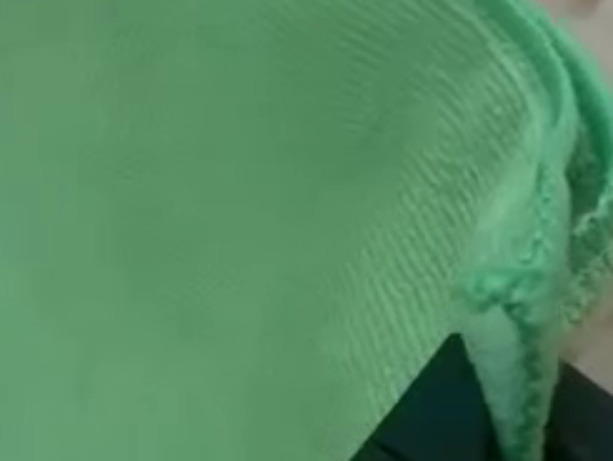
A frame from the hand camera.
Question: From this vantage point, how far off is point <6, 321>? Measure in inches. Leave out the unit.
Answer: 8.9

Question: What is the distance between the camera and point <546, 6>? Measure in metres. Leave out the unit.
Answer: 0.180

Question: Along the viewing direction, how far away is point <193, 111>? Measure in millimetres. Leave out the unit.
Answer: 212

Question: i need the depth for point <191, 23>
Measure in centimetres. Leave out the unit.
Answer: 21.7

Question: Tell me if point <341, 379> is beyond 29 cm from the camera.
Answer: No.

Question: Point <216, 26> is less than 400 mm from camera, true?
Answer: Yes.

